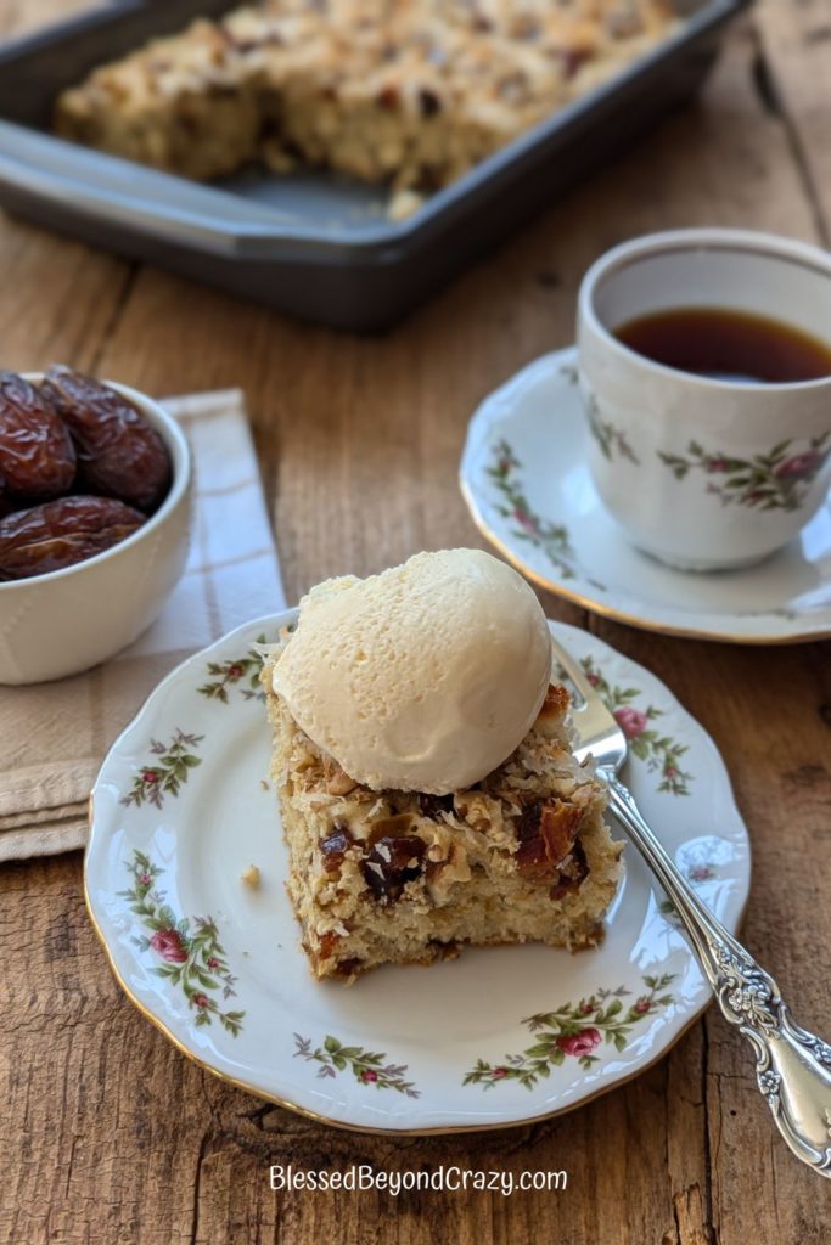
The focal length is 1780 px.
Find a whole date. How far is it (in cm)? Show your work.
Pixel: (110, 439)
Edge pixels: (52, 367), (158, 503)
Span in the image = sqrt((158 - 52)^2 + (503 - 367)^2) = 172 px
True span: about 4.7 cm
Distance from the camera = focal length * true span / span in the image = 1780 * 4.7 / 172 = 48.6 cm
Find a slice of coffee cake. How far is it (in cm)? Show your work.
Pixel: (442, 851)
Edge pixels: (290, 849), (618, 854)
Span in the image = sqrt((618 - 290)^2 + (854 - 849)^2) = 328 px
True span: about 7.6 cm
Distance from the camera = focal length * true span / span in the image = 1780 * 7.6 / 328 = 41.2 cm
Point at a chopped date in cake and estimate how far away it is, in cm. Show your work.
Pixel: (546, 837)
Edge pixels: (527, 878), (563, 800)
Span in the image = sqrt((563 - 527)^2 + (878 - 800)^2) = 86 px
True span: about 1.9 cm
Distance from the camera = focal length * true span / span in the image = 1780 * 1.9 / 86 = 39.3 cm
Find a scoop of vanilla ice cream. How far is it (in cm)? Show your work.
Pixel: (420, 669)
Edge pixels: (288, 706), (548, 636)
Span in the image = sqrt((548 - 288)^2 + (706 - 636)^2) = 269 px
True span: about 6.1 cm
Distance from the camera = focal length * true span / span in the image = 1780 * 6.1 / 269 = 40.4 cm
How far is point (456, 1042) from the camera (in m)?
0.396
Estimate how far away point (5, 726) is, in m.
0.475
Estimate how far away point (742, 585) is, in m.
0.516
